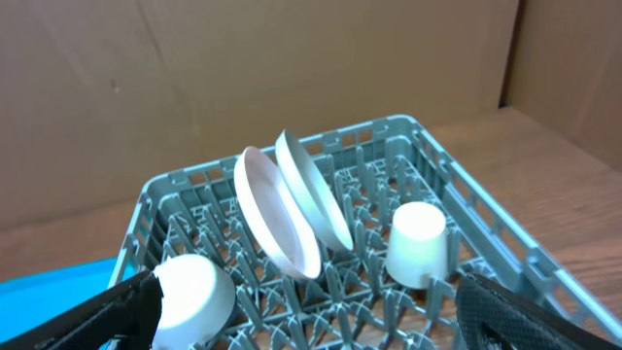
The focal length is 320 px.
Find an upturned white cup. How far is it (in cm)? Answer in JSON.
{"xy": [418, 242], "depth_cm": 34.7}
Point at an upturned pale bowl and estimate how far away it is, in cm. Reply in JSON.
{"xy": [194, 291], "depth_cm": 36.3}
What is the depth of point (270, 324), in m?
0.385
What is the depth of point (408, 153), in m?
0.579
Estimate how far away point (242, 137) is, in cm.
66.1
